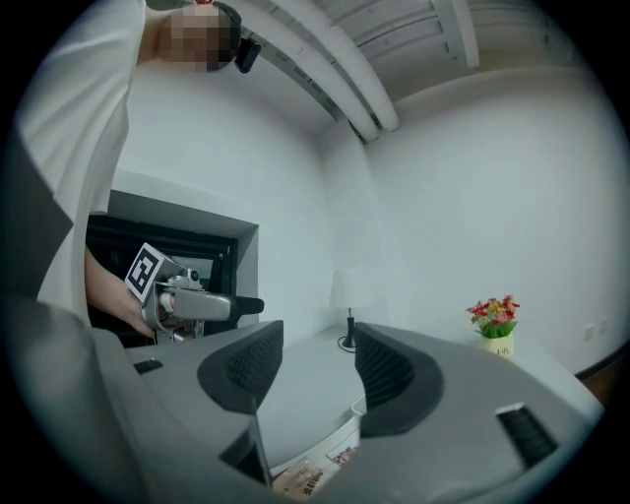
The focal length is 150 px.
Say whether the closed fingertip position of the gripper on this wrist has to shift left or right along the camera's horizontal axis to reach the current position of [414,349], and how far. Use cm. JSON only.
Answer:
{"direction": "right", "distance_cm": 5.5}

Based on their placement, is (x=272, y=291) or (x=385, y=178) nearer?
(x=272, y=291)

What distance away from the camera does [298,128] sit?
1.234 metres

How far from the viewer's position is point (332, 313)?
1002mm

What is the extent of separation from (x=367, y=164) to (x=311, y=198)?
1.888 ft

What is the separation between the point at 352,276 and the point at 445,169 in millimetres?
1049

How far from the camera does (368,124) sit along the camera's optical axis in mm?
1071

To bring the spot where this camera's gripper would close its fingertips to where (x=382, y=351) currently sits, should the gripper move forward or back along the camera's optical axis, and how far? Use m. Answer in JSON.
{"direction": "back", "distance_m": 0.036}

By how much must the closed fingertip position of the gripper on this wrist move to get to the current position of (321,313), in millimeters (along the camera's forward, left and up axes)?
(810, -42, -367)

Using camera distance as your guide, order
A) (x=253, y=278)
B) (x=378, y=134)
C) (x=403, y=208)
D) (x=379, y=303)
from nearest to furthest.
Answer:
(x=253, y=278), (x=379, y=303), (x=403, y=208), (x=378, y=134)

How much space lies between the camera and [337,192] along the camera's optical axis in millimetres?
1190

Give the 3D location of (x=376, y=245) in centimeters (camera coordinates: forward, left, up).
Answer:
(92.0, -39.2, 2.2)

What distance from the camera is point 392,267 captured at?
3.151ft

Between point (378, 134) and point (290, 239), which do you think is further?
point (378, 134)

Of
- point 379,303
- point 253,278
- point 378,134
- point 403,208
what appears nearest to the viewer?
point 253,278

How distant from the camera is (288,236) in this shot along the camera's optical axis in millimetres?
857

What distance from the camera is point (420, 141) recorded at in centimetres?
91.3

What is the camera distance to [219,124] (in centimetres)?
63.6

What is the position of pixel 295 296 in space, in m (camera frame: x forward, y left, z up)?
(0.794, 0.112, -0.265)

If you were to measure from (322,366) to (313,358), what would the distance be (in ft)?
0.252

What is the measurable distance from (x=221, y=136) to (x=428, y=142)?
148.6cm

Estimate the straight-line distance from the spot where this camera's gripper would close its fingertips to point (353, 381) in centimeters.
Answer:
44.6

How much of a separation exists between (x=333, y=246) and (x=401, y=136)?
1181 millimetres

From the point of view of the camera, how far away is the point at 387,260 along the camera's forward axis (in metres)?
0.917

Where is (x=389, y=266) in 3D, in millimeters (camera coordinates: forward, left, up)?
(923, -487, -115)

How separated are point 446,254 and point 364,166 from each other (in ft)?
2.853

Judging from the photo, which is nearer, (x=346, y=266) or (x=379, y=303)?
(x=379, y=303)
